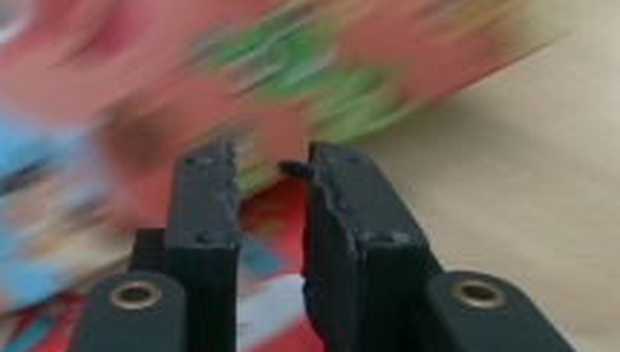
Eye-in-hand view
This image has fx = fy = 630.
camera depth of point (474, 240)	14.9 cm
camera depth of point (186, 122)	13.5 cm
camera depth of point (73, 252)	13.3 cm
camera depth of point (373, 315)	7.4 cm
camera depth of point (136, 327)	6.1 cm
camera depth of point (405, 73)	14.7 cm
